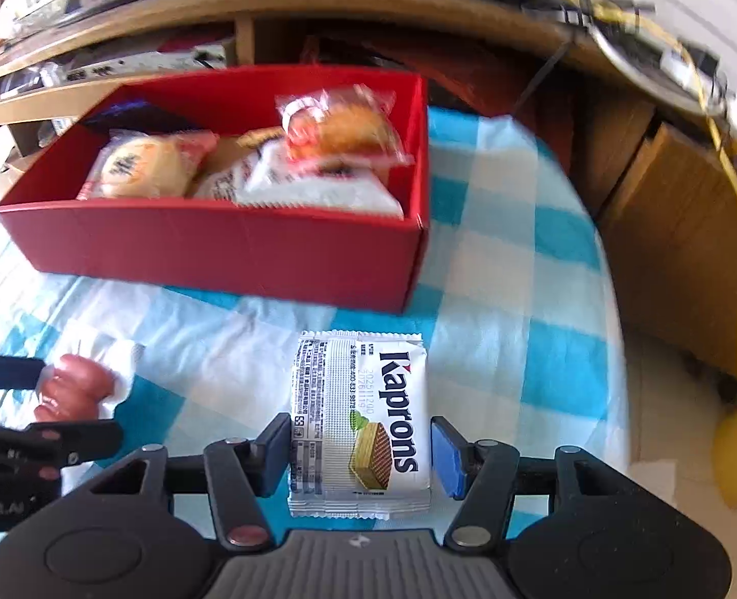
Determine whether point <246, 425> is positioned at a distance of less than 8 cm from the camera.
no
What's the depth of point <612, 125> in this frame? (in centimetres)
34.2 cm
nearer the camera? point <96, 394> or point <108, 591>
point <108, 591>
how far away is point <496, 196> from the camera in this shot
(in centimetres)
27.3 cm
